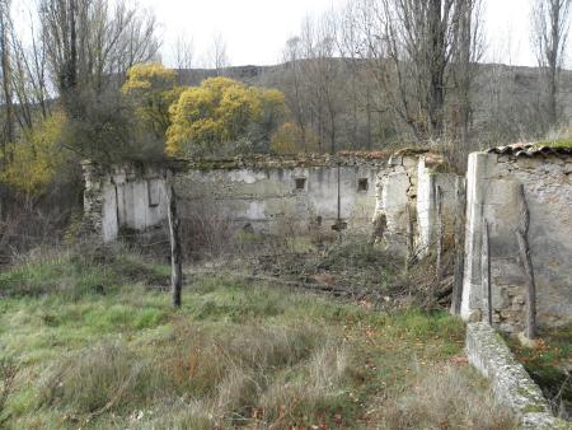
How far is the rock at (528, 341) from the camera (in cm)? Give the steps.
Edges: (516, 336), (537, 346)
Physical span ≈ 31.7 cm
Span in the image = √((537 − 516)² + (346 − 336)²) = 23 px
Focal length ≈ 430 px
Distance from the camera = focal length × physical span / span in the image = 430 × 31.7 / 23 = 592.7 cm
